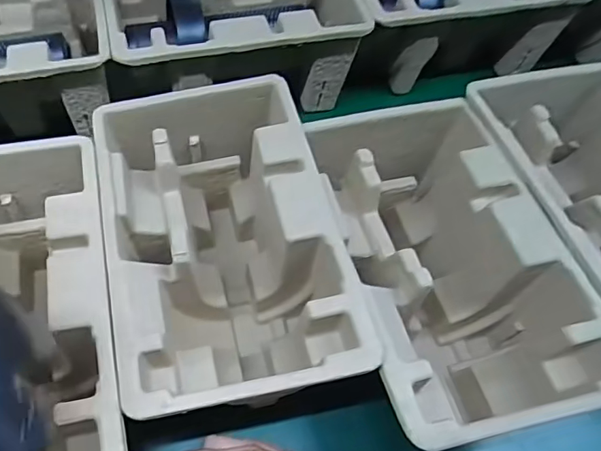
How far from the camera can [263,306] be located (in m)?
0.384

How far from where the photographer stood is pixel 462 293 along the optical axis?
39.0 cm

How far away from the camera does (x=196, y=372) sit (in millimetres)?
319

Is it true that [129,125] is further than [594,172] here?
No

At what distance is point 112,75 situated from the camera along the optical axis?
16.39 inches

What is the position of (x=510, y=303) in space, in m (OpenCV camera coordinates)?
(0.139, 0.053, 0.370)

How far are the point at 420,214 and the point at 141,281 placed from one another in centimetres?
23.0

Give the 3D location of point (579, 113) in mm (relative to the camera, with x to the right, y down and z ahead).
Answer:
(229, -93, 467)

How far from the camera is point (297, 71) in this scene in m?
0.493

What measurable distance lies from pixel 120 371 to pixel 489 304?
248 millimetres

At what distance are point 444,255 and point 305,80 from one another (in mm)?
214

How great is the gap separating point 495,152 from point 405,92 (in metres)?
0.207

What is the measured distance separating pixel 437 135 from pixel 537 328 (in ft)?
0.530

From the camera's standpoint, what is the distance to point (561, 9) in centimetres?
51.5

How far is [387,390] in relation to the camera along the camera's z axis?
284mm

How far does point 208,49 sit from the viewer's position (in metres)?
0.419

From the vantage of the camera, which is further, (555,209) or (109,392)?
(555,209)

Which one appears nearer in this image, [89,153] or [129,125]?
[89,153]

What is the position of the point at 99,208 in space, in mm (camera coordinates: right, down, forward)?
(-128, -11, 313)

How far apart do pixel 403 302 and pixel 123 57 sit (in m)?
0.285

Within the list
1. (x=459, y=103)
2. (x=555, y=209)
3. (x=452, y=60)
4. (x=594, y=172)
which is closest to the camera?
(x=555, y=209)

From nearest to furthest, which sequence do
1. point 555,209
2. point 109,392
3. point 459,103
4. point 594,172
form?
point 109,392
point 555,209
point 459,103
point 594,172

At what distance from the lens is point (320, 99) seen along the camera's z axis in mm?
521
